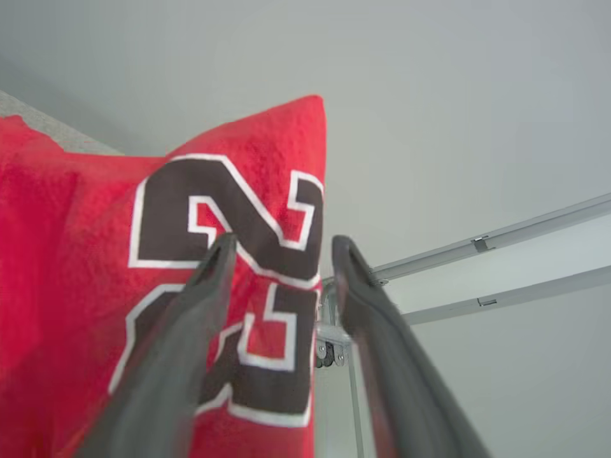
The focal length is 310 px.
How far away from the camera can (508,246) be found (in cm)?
69.5

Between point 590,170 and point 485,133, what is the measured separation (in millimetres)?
250

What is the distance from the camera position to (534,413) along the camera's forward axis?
61.1 cm

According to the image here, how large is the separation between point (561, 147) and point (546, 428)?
1.712ft

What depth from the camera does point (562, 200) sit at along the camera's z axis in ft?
2.13

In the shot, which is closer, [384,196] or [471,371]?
[384,196]

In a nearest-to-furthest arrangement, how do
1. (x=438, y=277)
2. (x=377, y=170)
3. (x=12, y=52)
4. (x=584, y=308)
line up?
(x=12, y=52) → (x=377, y=170) → (x=584, y=308) → (x=438, y=277)

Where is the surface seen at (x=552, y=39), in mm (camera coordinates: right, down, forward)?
(301, -231, 380)

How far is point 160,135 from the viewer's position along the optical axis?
46.5cm

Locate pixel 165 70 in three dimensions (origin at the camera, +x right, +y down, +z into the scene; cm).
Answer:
(-18.0, -20.4, 38.3)

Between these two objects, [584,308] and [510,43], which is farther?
[584,308]

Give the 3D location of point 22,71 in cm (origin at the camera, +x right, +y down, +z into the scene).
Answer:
(-36.9, -20.6, 36.7)

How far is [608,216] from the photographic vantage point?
61.2cm

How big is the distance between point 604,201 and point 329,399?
2.480 feet

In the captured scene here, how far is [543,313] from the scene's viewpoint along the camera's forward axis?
628mm

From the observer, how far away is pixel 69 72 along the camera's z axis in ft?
1.23

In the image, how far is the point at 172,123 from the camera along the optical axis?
1.472 ft

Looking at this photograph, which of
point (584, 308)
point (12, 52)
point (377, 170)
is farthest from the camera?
point (584, 308)

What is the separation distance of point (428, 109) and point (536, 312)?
475 millimetres

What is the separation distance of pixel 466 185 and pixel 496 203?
105 millimetres

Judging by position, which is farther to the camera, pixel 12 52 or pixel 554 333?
pixel 554 333

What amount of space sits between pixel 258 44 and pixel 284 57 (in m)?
0.04

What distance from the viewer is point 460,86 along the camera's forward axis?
42.7 cm
